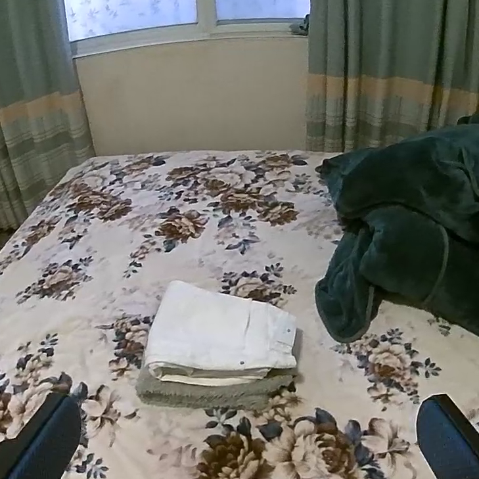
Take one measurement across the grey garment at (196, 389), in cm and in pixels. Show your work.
Physical size: about 29.2 cm
Endpoints: (136, 389), (280, 389)
Size in the image = 280 - 136 = 144 px
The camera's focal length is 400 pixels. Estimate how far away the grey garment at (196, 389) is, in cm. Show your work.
Depth = focal length * physical size / size in the image = 400 * 29.2 / 144 = 81.1 cm
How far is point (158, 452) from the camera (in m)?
0.692
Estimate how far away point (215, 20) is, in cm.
160.6
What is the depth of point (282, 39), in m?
1.565
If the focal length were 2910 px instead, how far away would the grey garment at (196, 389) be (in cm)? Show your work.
Depth = focal length * physical size / size in the image = 2910 * 29.2 / 144 = 590.1 cm
